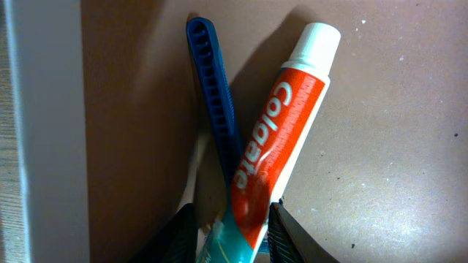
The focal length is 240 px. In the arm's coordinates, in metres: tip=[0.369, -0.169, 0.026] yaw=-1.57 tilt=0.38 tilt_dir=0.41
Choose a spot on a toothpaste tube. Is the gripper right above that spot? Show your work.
Toothpaste tube: pixel (268, 159)
Going straight down, the gripper lands at: (232, 215)
Error right in the image ≈ 0.014 m
Error up in the image ≈ 0.023 m
Image right, in the arm's axes = (cos(yaw), sin(yaw)) = (cos(-1.57), sin(-1.57)) = (0.001, -1.000)
Image up, in the arm's axes = (-sin(yaw), cos(yaw)) = (1.000, 0.001)
Move = error right * image right + error up * image up = 0.014 * (0.001, -1.000) + 0.023 * (1.000, 0.001) = (0.023, -0.014) m
New position = tip + move = (0.369, -0.169) + (0.023, -0.014) = (0.392, -0.183) m
Length of the move = sqrt(0.023^2 + (-0.014)^2) = 0.027 m
Lined up (within 0.02 m)? 0.027 >= 0.02, so no
